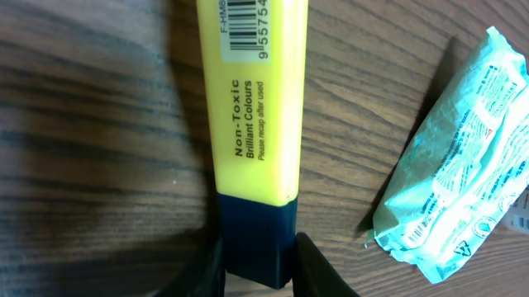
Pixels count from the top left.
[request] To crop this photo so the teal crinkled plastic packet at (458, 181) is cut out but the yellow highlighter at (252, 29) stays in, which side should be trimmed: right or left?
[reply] Right.
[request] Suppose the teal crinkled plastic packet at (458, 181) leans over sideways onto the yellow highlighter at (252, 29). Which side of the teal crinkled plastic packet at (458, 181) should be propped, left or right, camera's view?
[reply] Left.
